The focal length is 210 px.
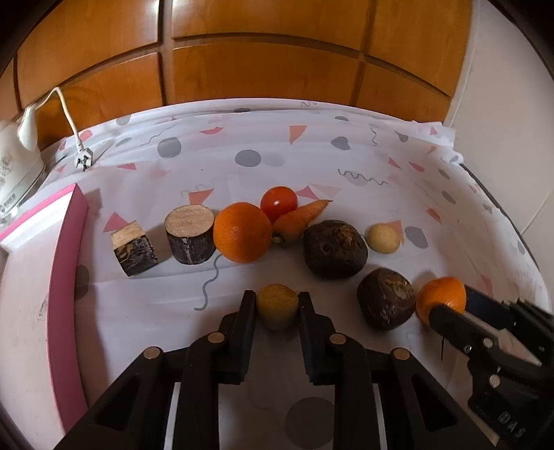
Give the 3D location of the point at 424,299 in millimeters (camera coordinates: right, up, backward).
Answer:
(103, -40, -116)

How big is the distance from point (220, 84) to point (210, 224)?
0.32 m

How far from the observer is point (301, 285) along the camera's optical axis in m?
0.14

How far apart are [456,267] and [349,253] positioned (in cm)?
13.9

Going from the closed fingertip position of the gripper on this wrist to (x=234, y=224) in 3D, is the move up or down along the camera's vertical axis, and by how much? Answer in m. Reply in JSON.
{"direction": "up", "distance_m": 0.045}

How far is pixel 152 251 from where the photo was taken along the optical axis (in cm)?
11.7

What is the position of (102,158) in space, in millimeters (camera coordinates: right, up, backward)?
(-258, 124, -222)

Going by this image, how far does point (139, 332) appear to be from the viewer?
99 mm

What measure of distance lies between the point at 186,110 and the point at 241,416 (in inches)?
15.91

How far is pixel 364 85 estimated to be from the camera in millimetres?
337

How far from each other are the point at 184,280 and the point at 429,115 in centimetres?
68.6

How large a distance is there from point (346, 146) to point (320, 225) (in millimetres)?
189

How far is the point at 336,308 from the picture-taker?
126mm

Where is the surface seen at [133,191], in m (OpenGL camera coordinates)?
(-0.142, 0.050, -0.174)

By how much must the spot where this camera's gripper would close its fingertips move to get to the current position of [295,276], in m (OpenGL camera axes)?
(0.014, 0.012, -0.009)

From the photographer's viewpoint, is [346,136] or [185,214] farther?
[346,136]

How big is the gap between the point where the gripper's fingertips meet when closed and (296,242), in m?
0.05

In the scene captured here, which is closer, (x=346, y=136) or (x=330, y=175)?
(x=330, y=175)

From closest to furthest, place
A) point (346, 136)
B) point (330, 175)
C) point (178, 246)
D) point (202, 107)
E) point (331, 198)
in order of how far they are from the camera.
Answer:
point (178, 246), point (331, 198), point (330, 175), point (346, 136), point (202, 107)

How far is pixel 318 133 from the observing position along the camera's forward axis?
10.07 inches

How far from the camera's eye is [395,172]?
0.26m

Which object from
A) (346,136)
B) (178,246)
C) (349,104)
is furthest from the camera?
(349,104)

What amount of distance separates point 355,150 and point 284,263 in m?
0.22

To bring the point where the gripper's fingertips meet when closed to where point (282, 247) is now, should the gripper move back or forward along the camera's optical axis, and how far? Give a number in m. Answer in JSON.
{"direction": "forward", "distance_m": 0.023}

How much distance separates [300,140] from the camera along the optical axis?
0.25 meters

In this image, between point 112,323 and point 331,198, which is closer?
point 112,323

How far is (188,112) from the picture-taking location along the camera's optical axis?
11.69 inches
